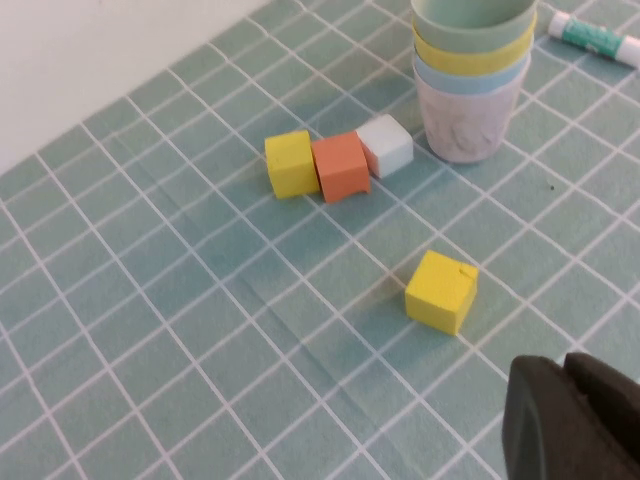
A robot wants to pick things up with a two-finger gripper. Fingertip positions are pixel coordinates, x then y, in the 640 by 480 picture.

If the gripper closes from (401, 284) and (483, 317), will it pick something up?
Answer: Yes

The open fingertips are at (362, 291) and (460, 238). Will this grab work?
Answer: No

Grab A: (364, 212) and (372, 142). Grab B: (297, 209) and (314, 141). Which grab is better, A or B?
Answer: B

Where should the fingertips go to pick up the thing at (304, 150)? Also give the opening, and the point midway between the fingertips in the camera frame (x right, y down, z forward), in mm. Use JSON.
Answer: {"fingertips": [[264, 183], [373, 165]], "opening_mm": 87, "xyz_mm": [-2, -56, 477]}

